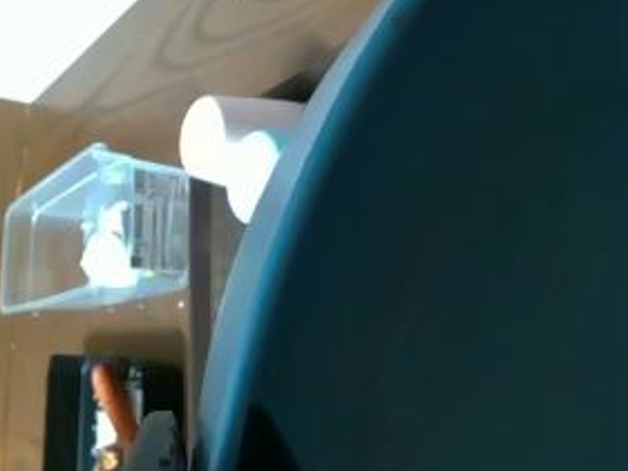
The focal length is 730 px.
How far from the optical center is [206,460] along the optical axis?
7.6 centimetres

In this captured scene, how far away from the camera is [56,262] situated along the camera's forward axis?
86.0 centimetres

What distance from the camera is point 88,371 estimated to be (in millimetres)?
824

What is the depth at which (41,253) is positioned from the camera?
2.783 feet

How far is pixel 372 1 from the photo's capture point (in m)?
0.485

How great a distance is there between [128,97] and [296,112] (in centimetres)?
38.4

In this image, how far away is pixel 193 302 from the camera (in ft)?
2.073

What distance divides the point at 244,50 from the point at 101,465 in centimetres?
45.3

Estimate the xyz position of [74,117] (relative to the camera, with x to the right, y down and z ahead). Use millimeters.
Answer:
(-337, -167, 982)

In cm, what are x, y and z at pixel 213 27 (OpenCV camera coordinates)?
(-9.5, -19.5, 66.6)

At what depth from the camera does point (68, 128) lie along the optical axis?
1.008 m

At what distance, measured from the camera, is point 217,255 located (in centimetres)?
61.4

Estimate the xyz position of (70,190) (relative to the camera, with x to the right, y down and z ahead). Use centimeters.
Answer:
(-26.0, -4.8, 74.6)

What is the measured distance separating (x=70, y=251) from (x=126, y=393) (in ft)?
0.766

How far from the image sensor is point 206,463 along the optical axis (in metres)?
0.076
